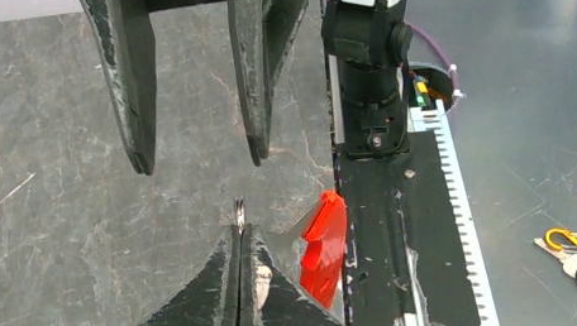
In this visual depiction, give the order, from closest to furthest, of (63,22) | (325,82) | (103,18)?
(103,18)
(325,82)
(63,22)

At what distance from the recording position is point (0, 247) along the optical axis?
59.2cm

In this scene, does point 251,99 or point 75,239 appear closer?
point 251,99

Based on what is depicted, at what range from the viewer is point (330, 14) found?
1.835ft

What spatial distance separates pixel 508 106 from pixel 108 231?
18.71 inches

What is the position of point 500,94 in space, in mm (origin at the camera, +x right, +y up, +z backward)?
(247, 81, -660)

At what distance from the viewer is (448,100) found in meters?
0.661

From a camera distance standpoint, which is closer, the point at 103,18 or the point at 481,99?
the point at 103,18

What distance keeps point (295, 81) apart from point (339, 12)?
0.170m

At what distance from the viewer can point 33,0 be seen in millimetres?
907

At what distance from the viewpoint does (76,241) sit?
1.922 ft

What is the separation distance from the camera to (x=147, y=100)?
0.526ft

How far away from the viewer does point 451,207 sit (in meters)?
0.565

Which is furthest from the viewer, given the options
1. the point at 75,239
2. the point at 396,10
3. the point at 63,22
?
the point at 63,22

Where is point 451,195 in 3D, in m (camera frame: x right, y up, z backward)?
(0.166, -0.033, -0.575)

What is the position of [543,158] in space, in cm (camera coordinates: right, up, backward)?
(26.6, 0.5, -59.4)

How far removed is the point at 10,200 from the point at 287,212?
0.338 metres

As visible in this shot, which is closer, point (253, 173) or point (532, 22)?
point (253, 173)

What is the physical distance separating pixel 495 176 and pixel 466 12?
286 mm

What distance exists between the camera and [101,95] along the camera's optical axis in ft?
2.422

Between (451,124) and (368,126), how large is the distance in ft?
0.313

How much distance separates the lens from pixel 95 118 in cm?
71.2

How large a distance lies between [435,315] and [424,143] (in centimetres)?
20.4
